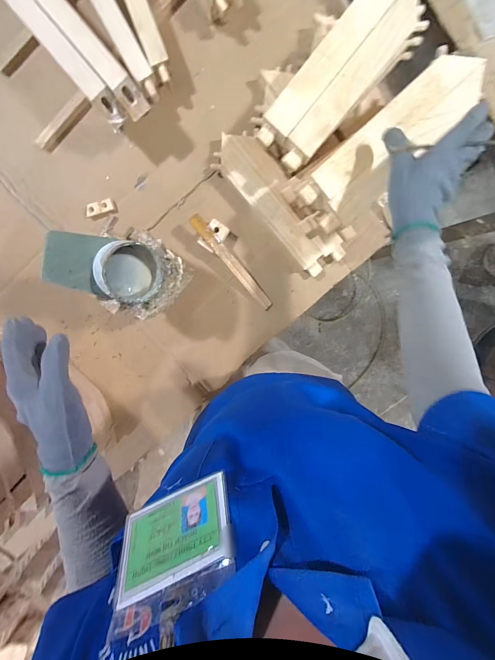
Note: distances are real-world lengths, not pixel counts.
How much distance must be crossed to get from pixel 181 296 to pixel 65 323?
0.786 feet

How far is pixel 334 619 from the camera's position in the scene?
0.516ft

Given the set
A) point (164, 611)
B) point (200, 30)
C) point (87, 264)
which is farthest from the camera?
point (200, 30)

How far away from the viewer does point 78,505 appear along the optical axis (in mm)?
322

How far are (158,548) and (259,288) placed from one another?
0.445 metres

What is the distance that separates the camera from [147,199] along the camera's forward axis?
562mm

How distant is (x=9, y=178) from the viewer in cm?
55.3

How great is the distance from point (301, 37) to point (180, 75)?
0.220 metres

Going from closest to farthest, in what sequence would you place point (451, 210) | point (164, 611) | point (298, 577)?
point (298, 577)
point (164, 611)
point (451, 210)

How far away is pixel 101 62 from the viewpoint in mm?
425

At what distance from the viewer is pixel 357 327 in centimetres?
134.7

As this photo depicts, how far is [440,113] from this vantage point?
1.359 ft

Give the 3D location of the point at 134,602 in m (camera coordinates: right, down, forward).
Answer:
(-0.081, 0.195, 0.216)

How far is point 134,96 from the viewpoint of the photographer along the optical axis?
1.456ft

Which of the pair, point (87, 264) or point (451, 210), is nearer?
point (87, 264)

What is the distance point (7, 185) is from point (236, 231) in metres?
0.430

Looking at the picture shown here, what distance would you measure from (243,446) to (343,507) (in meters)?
0.120

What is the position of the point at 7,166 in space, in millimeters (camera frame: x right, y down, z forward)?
(-438, -298, 548)

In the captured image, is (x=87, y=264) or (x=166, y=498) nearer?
(x=166, y=498)

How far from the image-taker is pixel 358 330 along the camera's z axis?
1347mm

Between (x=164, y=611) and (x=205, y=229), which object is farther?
(x=205, y=229)

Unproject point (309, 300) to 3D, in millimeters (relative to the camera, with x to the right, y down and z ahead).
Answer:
(125, -59, 602)

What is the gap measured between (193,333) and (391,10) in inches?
22.60
